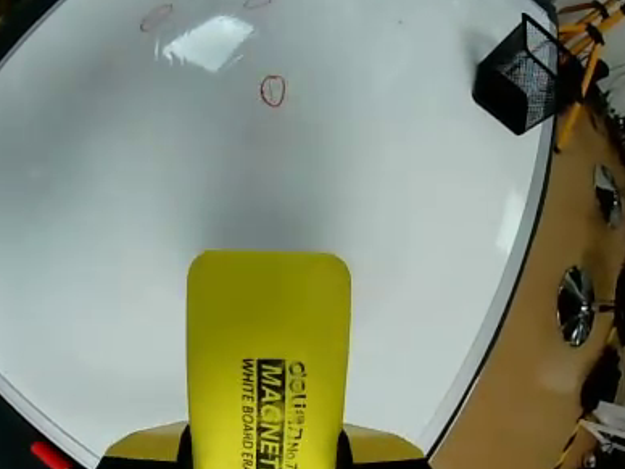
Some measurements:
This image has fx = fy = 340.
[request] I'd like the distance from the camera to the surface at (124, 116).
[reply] That's 24.2 cm.
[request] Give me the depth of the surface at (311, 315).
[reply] I'd say 8.8 cm.
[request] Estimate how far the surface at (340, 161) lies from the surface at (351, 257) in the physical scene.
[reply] I get 7.6 cm.
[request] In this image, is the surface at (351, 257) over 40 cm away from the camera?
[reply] No.
